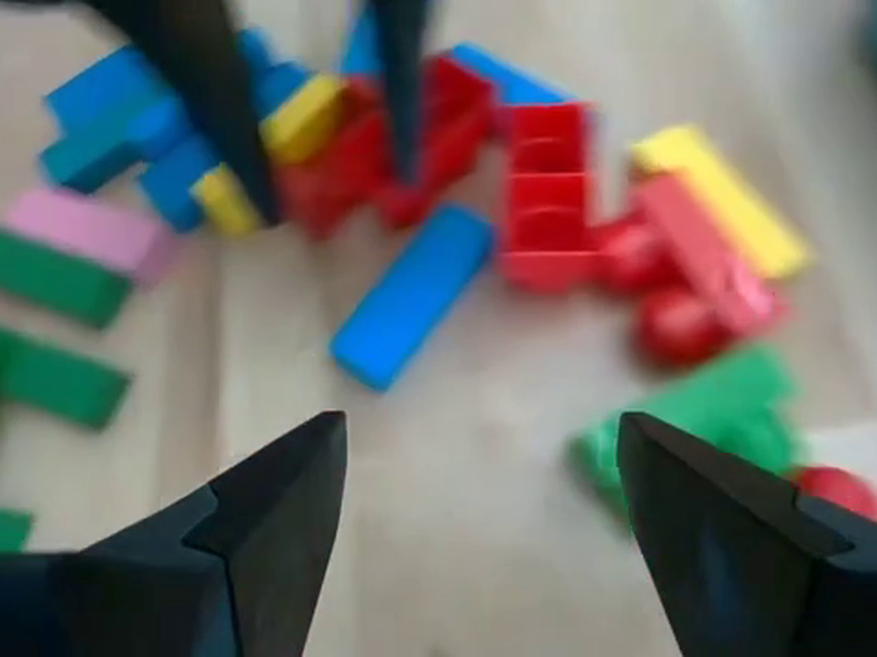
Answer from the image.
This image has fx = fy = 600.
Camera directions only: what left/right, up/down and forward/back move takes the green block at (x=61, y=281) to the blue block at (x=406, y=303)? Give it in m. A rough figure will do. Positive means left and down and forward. [-0.14, 0.01, -0.02]
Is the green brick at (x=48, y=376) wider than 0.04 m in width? Nope
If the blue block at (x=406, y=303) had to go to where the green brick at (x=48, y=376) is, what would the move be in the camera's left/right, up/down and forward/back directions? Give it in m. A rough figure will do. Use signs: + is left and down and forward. [0.14, 0.03, 0.01]
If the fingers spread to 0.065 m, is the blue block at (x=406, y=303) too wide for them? Nope
